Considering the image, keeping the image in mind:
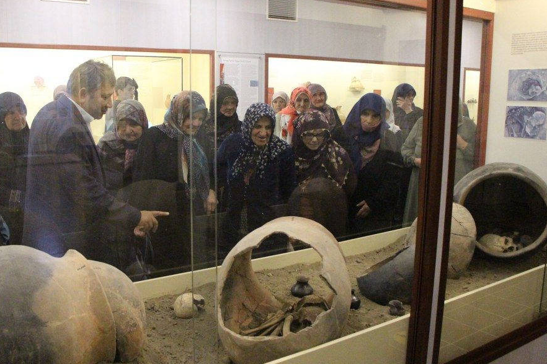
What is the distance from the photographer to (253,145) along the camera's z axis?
2.26 metres

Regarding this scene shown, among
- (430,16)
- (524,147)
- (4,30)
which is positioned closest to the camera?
(4,30)

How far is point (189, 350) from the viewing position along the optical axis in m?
2.00

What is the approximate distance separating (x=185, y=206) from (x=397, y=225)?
1379mm

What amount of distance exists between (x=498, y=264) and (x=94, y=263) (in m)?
2.77

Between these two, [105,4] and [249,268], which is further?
[249,268]

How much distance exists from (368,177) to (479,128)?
862 mm

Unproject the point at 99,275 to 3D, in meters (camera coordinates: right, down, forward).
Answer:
(-0.55, 0.30, 1.72)

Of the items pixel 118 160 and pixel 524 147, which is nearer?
pixel 118 160

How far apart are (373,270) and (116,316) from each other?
1.56 meters

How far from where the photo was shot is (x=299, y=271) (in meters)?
2.76

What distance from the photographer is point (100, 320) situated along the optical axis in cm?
180

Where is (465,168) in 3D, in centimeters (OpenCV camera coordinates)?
(106, -7, 311)

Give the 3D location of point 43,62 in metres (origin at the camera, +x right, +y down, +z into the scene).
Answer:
(-0.63, -0.33, 1.49)

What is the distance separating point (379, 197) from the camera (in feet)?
9.48

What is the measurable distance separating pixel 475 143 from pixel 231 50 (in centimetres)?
177

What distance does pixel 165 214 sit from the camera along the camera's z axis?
186 centimetres

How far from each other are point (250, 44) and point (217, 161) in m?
0.48

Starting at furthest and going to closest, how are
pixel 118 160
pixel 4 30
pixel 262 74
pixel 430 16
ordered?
pixel 430 16 → pixel 262 74 → pixel 118 160 → pixel 4 30

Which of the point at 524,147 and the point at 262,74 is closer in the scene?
the point at 262,74

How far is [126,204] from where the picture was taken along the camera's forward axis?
1739 mm

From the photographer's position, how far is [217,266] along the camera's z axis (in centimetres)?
217

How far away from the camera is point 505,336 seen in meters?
3.34
